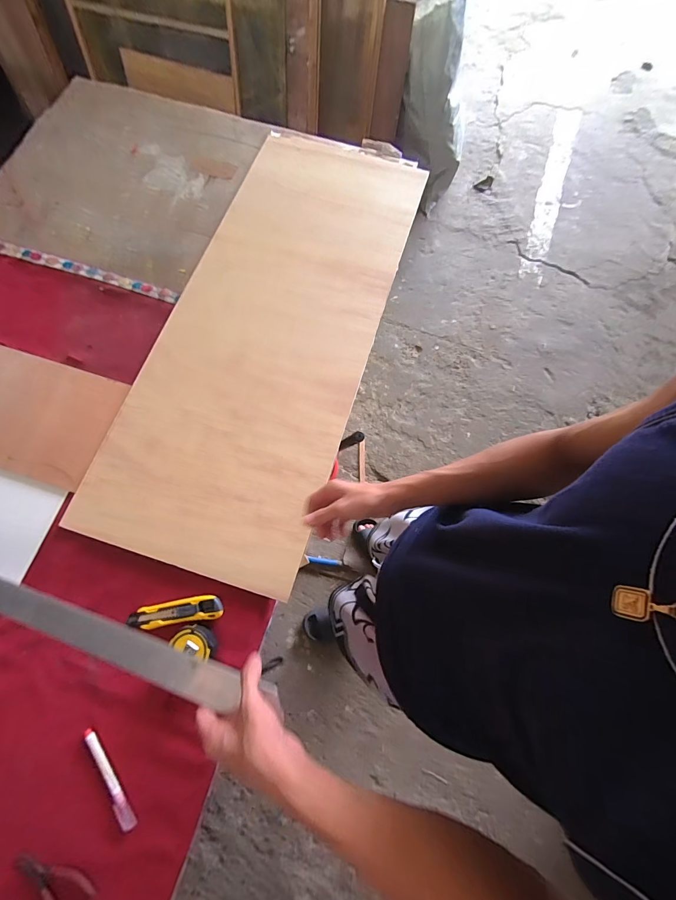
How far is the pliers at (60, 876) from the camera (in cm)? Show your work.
Edge pixels: (17, 870), (95, 890)
True span parallel to the image plane ~ 10.7 cm
Span in the image = sqrt((95 - 17)**2 + (890 - 870)**2) = 81 px
Focal length ~ 340 px
Depth = focal length * true span / span in the image = 340 * 10.7 / 81 = 44.9 cm
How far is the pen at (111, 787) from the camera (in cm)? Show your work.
Edge pixels: (88, 729), (131, 831)
True span parallel to the image plane ~ 15.7 cm
Span in the image = sqrt((131 - 88)**2 + (831 - 729)**2) = 111 px
Depth = focal length * true span / span in the image = 340 * 15.7 / 111 = 48.1 cm
